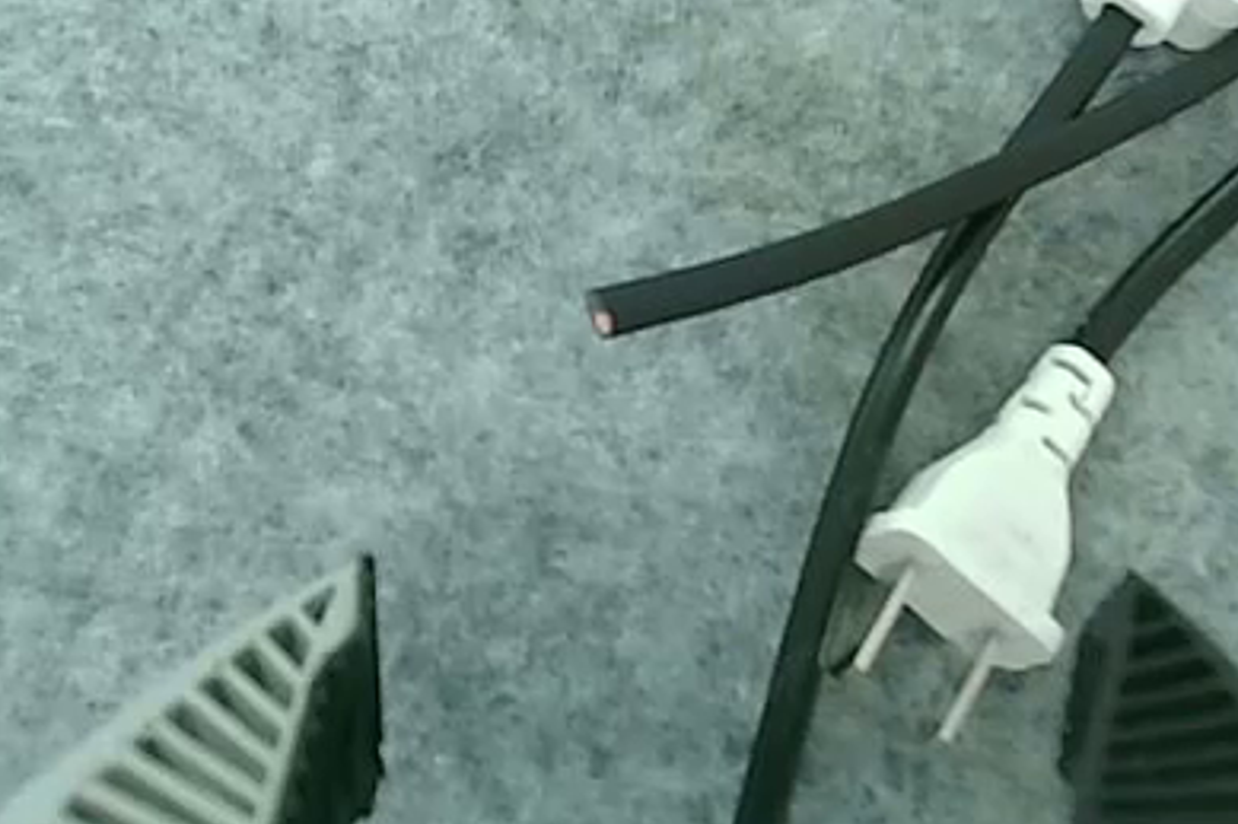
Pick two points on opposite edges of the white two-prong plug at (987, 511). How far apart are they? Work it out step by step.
True size ≈ 1.8 cm
Edges: (899, 494), (1071, 528)
Size in the image = √((1071 - 899)² + (528 - 494)²) = 175 px
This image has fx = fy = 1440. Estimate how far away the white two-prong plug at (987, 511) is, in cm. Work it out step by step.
Distance from the camera = focal length × true size / size in the image = 1440 × 1.8 / 175 = 14.8 cm
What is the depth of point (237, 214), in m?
0.150
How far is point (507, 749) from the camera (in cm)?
14.9
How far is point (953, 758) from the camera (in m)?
0.156
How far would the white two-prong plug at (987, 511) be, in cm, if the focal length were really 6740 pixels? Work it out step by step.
Distance from the camera = focal length × true size / size in the image = 6740 × 1.8 / 175 = 69.3 cm
